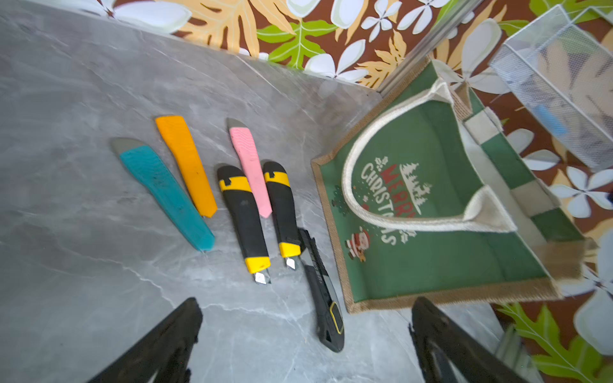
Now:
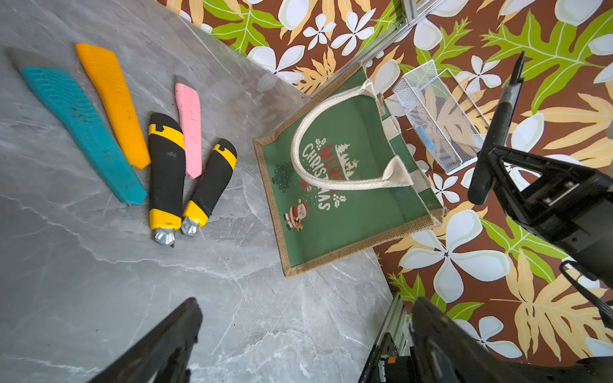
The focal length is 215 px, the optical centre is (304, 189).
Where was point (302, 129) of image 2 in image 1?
[354, 154]
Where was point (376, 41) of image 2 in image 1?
[461, 3]
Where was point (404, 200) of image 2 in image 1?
[503, 248]
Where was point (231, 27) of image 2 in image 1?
[286, 47]
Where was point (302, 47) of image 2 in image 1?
[362, 41]
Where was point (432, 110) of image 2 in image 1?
[561, 76]
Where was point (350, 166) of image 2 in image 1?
[420, 191]
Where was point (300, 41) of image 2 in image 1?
[359, 35]
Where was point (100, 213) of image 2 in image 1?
[176, 264]
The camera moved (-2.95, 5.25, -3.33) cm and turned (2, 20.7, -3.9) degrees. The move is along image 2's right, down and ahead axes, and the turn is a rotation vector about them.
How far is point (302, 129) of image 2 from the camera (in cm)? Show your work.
In image 1: (354, 154)
Lens distortion: small
With the camera's turn undone = (354, 154) rotated by (-2, -20.7, 3.9) degrees = (277, 163)
Shift in y = 163 - 129 = 34 px
Pixels from centre = 163 - 189 = -26 px
Depth = (focal length * move down - pixels from centre * move ahead) / shift = (215 * 5.25 - (-26) * (-3.33)) / 34 = (1128.75 - 86.58) / 34 = 1042.17 / 34 = 30.7 cm
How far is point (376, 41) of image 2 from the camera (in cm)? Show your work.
In image 1: (461, 3)
Lens distortion: small, but non-square pixels can throw off triangulation
Depth ≈ 71.9 cm
